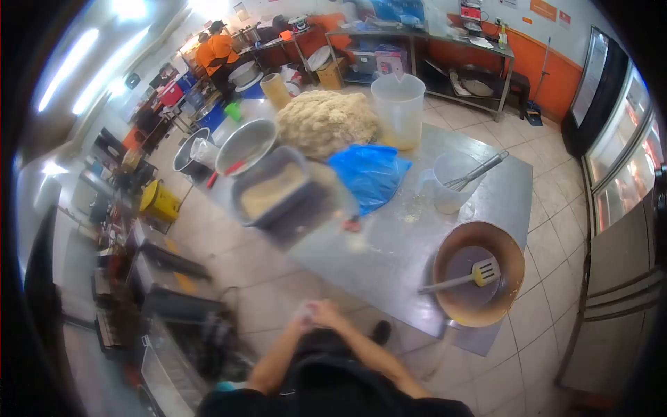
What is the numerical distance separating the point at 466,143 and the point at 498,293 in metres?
0.64

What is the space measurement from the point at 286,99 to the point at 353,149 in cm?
46.2

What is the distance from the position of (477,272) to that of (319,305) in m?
0.50

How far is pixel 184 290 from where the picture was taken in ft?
5.31

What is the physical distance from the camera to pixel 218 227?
1.89 m

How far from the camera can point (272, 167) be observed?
0.89m

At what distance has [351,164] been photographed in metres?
0.69

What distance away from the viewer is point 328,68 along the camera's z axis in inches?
93.62

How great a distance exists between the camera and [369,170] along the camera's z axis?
0.68 metres

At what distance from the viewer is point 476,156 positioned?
2.405ft

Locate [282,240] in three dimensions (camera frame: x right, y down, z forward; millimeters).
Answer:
(-243, 91, 806)

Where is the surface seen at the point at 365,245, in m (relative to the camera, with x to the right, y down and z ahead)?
(0.071, 0.094, 0.707)

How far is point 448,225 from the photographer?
67.0 cm

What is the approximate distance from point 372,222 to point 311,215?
22.7 cm

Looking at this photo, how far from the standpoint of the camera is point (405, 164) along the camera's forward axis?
77.5 centimetres

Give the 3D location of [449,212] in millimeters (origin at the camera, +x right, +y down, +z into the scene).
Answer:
(366, -14, 683)
